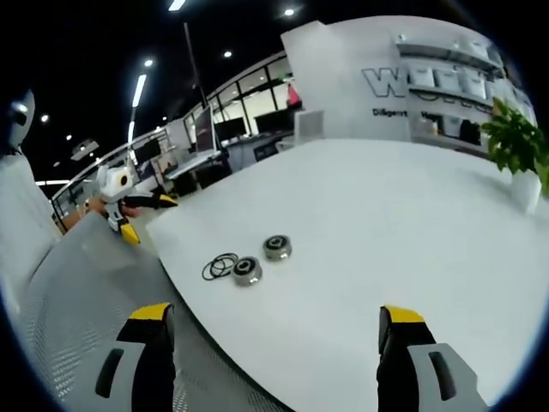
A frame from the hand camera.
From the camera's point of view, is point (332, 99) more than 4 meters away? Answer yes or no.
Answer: no
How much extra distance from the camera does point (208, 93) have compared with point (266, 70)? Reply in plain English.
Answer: Around 0.94 meters, I think.
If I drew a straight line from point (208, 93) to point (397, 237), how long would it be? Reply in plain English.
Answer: I'd say 5.29 meters.
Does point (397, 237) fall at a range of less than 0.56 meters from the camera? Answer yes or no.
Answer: yes
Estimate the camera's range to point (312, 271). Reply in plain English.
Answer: I'd estimate 0.23 meters.
